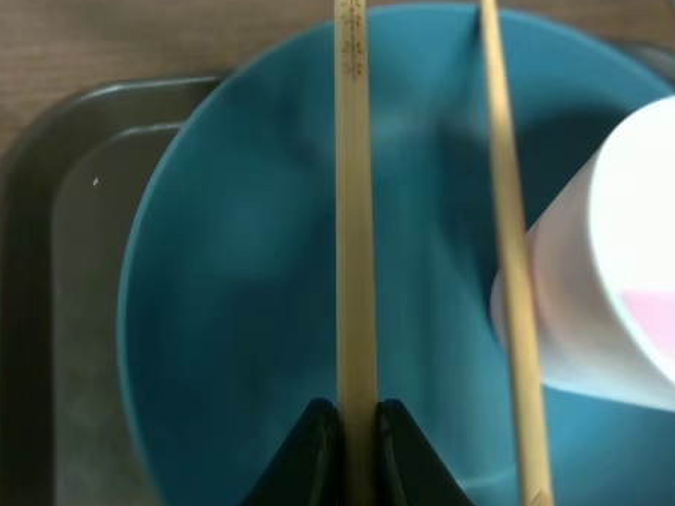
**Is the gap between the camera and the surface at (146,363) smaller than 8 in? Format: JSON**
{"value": true}

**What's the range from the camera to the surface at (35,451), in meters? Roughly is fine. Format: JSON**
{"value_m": 0.16}

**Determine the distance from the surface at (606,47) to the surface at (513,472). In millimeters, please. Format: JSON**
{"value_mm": 150}

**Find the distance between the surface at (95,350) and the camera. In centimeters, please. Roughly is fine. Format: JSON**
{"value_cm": 17}

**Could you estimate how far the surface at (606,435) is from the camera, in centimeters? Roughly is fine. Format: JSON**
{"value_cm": 17}

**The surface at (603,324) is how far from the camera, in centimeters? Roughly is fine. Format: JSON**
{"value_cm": 10}

